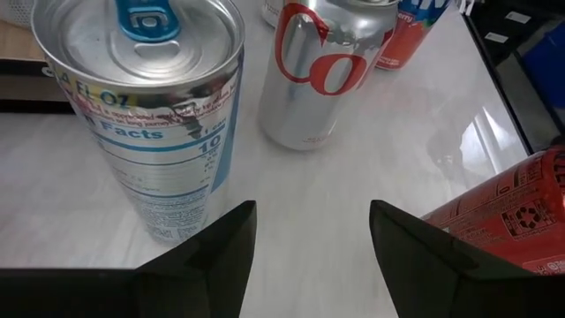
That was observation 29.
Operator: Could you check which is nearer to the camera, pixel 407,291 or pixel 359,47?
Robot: Pixel 407,291, I think.
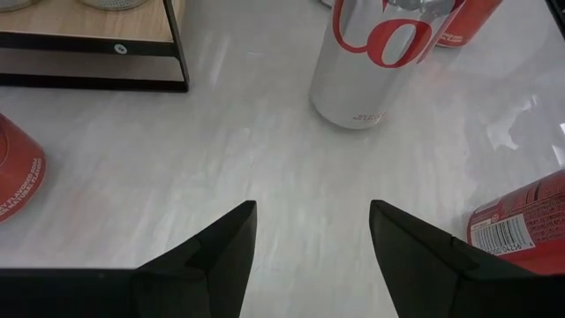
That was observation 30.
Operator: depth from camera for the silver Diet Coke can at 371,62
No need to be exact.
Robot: Around 6 in.
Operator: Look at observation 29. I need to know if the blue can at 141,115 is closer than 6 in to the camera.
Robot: yep
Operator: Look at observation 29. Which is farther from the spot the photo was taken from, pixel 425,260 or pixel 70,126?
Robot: Pixel 70,126 is farther.
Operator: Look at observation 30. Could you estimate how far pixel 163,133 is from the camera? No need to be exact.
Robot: 8 in, roughly.
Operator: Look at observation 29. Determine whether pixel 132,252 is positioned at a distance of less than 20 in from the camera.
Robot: yep
